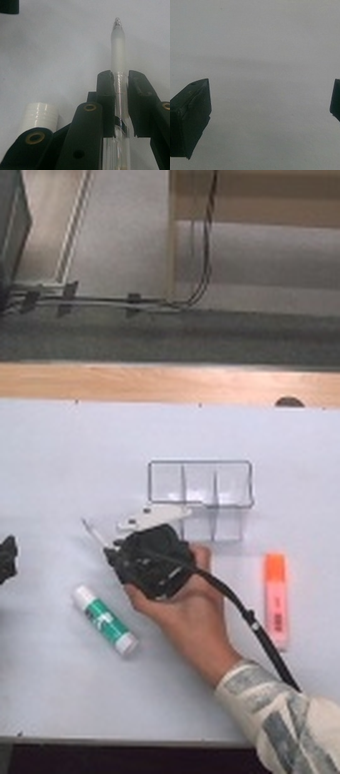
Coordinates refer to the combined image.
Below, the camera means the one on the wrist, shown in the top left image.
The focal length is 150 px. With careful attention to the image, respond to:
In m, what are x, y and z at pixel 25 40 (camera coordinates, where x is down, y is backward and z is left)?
(-0.053, -0.192, 0.068)

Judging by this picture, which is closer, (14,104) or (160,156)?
(160,156)

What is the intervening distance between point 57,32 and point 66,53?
0.04 m

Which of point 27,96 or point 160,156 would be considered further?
point 27,96

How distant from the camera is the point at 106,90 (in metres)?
0.08

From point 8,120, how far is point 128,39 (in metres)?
0.14

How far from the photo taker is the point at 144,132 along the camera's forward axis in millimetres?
77

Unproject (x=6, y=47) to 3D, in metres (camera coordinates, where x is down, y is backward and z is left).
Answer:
(-0.044, -0.192, 0.089)

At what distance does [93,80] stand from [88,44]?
47mm

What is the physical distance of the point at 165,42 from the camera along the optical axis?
148mm

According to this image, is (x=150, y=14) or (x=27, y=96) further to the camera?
(x=150, y=14)

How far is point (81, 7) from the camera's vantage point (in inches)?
8.04

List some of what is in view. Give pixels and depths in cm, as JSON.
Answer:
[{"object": "pen", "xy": [118, 46], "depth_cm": 10.8}]

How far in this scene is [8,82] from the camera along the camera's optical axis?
16.5 cm

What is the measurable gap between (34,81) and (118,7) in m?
0.14

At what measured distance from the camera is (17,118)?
0.14 meters

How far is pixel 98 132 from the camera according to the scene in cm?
5.8

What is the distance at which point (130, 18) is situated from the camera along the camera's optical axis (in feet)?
0.58
